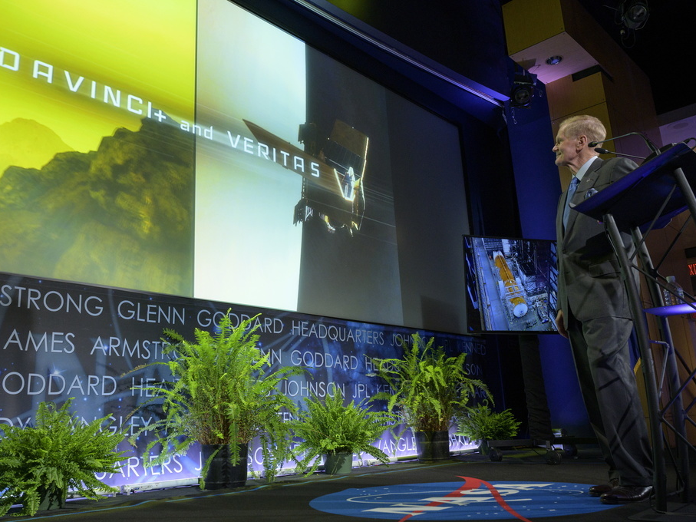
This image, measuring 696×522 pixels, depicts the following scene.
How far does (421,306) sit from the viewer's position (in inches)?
207

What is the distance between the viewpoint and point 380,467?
389 cm

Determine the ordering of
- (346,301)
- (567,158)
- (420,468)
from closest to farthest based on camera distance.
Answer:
(567,158) < (420,468) < (346,301)

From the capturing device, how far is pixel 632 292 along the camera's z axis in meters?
1.74

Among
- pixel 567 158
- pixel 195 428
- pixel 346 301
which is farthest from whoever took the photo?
pixel 346 301

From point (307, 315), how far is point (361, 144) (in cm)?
173

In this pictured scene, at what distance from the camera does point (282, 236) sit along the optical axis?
4.10 m

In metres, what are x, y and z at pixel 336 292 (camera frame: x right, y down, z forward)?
(-0.09, 0.24, 4.40)

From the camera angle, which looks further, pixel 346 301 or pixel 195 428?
pixel 346 301

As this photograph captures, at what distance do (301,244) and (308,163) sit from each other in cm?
65

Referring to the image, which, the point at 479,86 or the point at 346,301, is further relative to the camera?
the point at 479,86

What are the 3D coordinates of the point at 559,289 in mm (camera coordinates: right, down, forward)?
(840, 112, 2309)

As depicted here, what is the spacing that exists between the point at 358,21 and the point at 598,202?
3.59 m

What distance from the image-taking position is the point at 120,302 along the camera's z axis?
3.02 m

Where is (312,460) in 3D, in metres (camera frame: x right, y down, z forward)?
(-0.22, 1.27, 3.68)

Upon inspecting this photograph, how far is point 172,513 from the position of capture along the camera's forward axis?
2.09 meters

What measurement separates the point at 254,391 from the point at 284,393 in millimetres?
716

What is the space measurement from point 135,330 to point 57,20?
175cm

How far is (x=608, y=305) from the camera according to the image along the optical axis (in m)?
2.04

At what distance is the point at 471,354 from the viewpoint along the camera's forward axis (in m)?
5.60

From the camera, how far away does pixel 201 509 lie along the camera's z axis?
2167 millimetres

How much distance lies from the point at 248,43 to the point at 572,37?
289 centimetres
